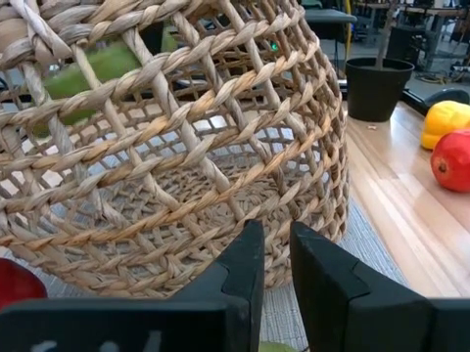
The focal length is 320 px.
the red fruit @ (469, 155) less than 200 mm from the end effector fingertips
no
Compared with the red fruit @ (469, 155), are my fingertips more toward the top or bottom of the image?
bottom
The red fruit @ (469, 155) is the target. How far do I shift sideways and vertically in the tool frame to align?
right 239 mm and down 49 mm
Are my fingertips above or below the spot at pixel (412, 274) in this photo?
above
